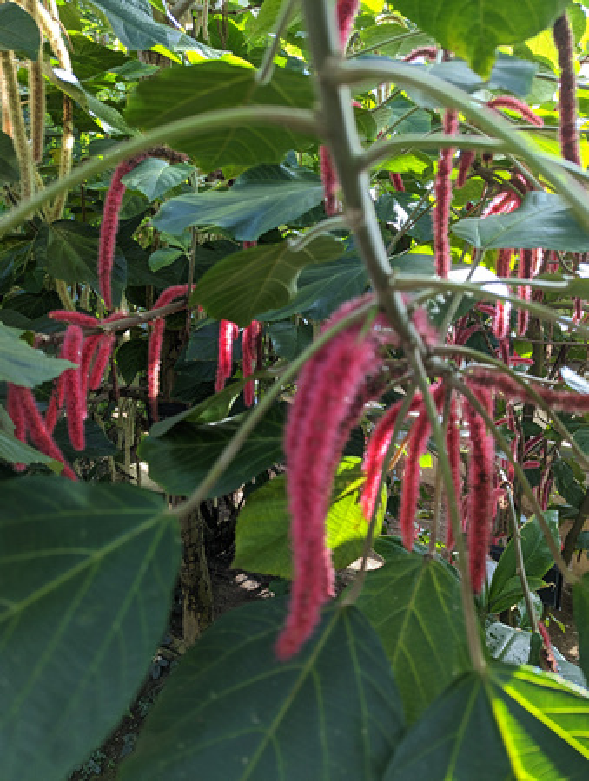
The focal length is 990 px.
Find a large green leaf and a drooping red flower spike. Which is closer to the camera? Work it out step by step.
Large green leaf: at (221, 96), depth ≈ 90.3 cm
Drooping red flower spike: at (318, 465), depth ≈ 67.3 cm
Comparison: 67.3 < 90.3
Closer: drooping red flower spike
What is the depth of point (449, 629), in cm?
98.2
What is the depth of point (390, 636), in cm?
98.6
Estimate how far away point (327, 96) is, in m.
0.761
